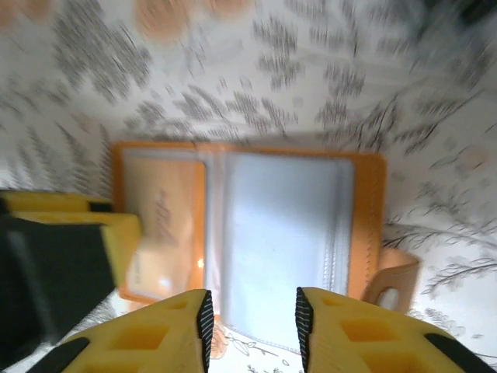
Query: As seen from the camera, a string stretched from the beige-orange card at column 165, row 190 to the gripper would run in which direction, right or left?
(A) right
(B) left
Result: A
Query: If the robot turns its camera a little to the left, does the beige-orange card at column 165, row 190 move toward the middle of the view?
(A) no
(B) yes
Result: B
